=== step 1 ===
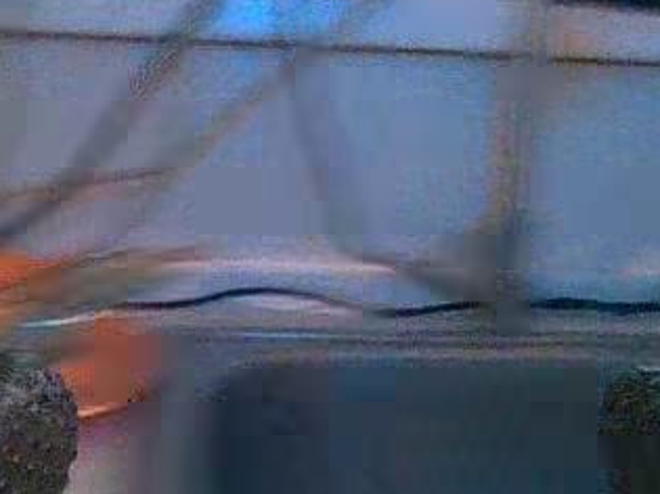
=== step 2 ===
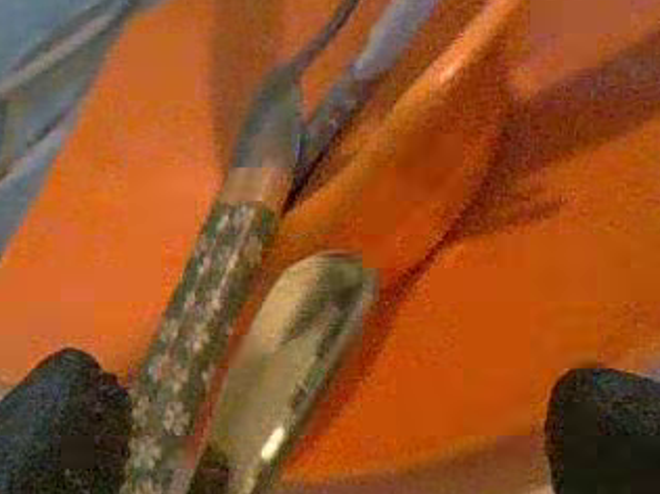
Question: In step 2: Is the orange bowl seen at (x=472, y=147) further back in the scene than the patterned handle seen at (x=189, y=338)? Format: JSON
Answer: {"result": true}

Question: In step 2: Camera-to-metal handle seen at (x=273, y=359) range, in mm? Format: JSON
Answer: {"result_mm": 109}

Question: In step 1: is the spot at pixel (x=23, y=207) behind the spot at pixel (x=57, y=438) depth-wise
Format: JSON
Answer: {"result": true}

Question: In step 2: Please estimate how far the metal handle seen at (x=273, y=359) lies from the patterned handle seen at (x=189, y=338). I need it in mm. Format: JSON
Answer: {"result_mm": 26}

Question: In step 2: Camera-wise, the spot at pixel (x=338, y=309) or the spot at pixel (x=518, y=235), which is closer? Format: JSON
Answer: {"result": "spot at pixel (x=338, y=309)"}

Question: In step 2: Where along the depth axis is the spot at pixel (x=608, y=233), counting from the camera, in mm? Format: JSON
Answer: {"result_mm": 168}

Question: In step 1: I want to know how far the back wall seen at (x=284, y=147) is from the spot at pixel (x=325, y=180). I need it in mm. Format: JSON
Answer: {"result_mm": 40}

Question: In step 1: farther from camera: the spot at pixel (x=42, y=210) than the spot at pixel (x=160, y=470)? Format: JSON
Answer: {"result": true}

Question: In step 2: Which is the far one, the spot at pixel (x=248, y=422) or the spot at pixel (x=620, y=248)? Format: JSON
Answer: {"result": "spot at pixel (x=620, y=248)"}

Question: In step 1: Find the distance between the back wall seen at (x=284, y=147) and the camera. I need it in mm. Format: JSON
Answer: {"result_mm": 632}

